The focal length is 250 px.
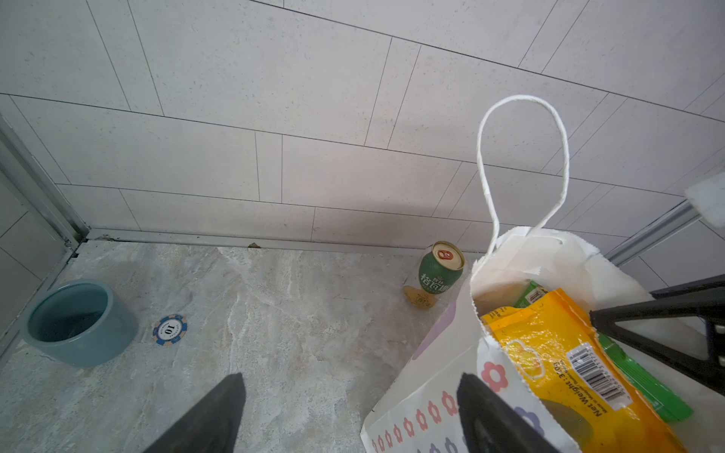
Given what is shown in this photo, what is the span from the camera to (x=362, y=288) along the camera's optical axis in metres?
0.462

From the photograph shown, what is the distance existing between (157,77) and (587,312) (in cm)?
53.7

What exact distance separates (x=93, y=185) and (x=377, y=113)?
44.8 cm

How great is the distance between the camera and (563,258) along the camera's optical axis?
0.263 metres

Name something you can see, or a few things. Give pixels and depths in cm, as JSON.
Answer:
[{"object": "round blue-and-white chip", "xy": [169, 329], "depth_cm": 35.4}, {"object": "green-and-gold drink can", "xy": [439, 275], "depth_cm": 39.3}, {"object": "glossy yellow plastic packet", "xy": [557, 353], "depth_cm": 24.5}, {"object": "white barcode label", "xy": [596, 375], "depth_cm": 23.2}]

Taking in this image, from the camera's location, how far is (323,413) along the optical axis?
1.082 ft

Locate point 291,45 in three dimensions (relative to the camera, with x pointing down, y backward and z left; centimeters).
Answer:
(-21.3, -29.7, 6.9)

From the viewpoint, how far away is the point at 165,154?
373mm

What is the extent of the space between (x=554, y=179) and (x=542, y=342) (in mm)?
381

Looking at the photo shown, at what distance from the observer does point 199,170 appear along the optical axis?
0.397m

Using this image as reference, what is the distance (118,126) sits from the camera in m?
0.337

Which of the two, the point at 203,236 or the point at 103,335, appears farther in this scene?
the point at 203,236

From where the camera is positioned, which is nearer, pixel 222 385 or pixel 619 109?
pixel 222 385

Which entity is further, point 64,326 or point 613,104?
point 613,104

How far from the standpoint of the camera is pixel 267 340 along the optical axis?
374 mm

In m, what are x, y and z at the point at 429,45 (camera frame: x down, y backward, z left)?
(-0.224, -0.312, -0.097)

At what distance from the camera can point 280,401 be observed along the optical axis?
1.077 feet

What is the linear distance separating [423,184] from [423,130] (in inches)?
4.00
